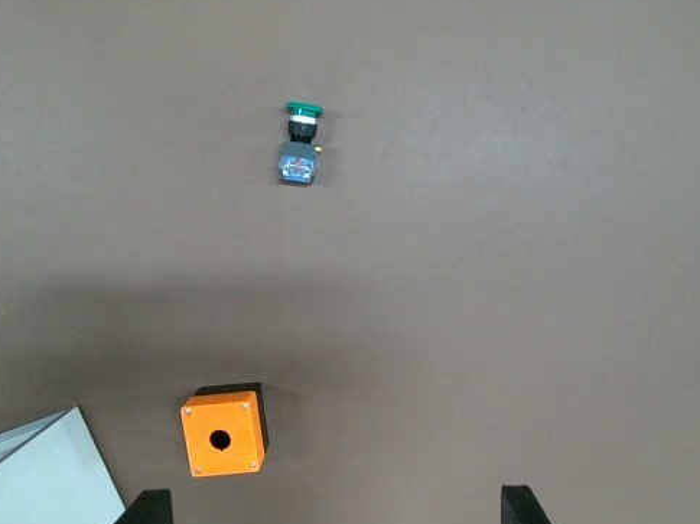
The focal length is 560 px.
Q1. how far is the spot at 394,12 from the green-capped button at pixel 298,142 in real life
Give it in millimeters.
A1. ~164 mm

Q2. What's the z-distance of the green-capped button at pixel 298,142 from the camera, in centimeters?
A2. ~57.6 cm

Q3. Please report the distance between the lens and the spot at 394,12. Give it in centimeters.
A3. ~57.7 cm

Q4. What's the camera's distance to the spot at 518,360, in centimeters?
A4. ~61.5 cm

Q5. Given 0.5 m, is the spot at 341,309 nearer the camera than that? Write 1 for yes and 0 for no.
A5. 0

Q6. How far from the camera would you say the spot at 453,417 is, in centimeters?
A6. ~62.6 cm

